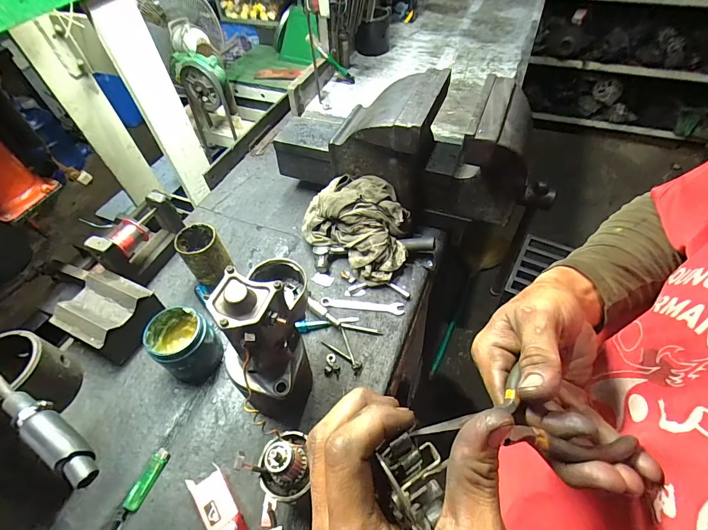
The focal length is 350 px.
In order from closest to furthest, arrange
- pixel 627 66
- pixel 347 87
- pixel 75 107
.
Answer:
1. pixel 75 107
2. pixel 347 87
3. pixel 627 66

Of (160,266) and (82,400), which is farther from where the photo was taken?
(160,266)

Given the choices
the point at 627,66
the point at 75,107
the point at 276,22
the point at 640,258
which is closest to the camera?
the point at 640,258

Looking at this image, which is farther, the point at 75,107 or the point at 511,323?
the point at 75,107

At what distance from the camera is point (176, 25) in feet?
4.977

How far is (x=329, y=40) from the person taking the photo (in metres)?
1.174

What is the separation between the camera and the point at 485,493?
0.535ft

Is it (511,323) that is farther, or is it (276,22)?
(276,22)

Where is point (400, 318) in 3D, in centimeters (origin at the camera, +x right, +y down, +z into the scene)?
(8.7, 10.1, 66.1)

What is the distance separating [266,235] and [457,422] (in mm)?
693

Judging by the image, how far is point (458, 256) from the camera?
1738 millimetres

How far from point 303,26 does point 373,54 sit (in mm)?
323

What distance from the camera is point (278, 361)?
0.474 m

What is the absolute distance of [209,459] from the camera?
1.772 feet

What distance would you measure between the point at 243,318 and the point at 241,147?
766 mm

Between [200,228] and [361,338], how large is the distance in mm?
374

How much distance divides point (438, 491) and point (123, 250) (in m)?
0.678

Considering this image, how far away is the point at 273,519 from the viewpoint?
0.494 metres

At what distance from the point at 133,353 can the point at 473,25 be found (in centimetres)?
165.4

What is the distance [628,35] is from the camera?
2.027 m

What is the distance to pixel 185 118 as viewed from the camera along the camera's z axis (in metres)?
0.933

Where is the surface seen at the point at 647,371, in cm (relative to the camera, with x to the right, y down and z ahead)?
(20.5, 7.5, 24.8)

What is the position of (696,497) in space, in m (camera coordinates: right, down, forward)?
(0.180, 0.123, 0.187)
